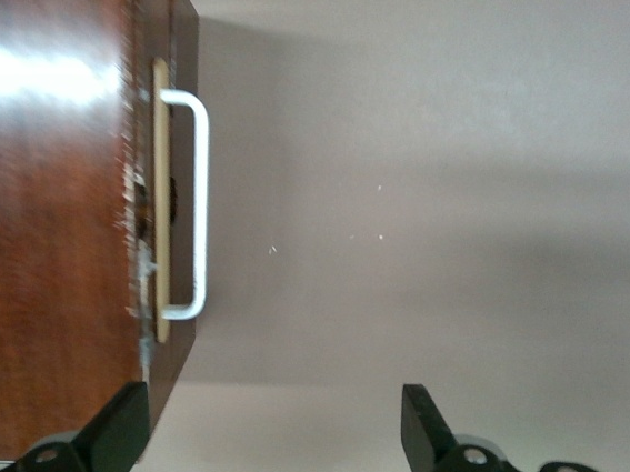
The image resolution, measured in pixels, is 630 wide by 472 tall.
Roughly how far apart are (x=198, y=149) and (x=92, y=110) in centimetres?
7.5

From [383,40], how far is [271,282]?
0.28 m

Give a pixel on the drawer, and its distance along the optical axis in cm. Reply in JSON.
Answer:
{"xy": [162, 200], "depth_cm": 30.0}

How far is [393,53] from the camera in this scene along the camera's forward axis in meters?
0.45

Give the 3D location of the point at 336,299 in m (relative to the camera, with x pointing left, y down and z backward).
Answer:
(-0.024, 0.073, -0.495)

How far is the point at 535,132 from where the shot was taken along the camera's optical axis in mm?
474

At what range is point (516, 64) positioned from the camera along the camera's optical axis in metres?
0.46

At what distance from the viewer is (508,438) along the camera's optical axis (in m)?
0.55

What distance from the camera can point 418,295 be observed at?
501 millimetres

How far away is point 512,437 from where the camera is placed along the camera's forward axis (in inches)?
21.50

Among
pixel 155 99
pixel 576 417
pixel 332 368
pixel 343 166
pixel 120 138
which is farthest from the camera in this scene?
pixel 576 417

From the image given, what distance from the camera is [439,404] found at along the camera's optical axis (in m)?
0.53

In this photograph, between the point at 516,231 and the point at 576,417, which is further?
the point at 576,417

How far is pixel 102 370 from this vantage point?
0.27 meters

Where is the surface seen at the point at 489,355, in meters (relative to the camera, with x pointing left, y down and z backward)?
(-0.210, 0.145, -0.522)

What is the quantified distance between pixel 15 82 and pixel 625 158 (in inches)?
22.46

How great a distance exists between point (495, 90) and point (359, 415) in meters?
0.40

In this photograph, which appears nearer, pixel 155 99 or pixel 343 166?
pixel 155 99
